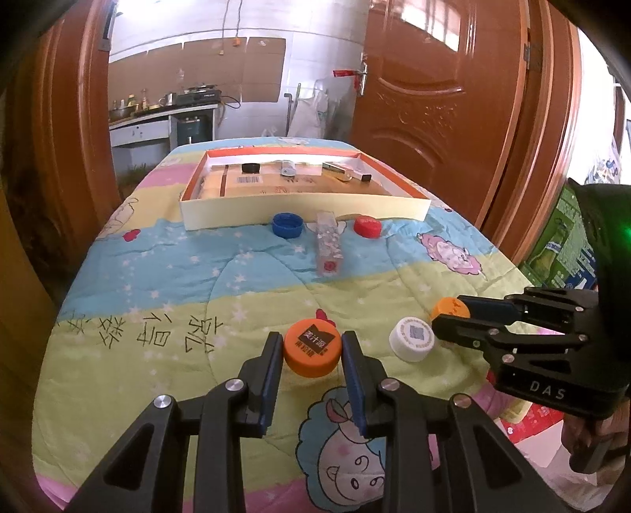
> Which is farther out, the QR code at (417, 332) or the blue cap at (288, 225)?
the blue cap
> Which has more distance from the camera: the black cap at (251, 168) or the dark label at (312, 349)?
the black cap
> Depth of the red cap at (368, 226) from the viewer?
approx. 24.4 centimeters
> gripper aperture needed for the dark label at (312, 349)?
approx. 1.4 centimeters
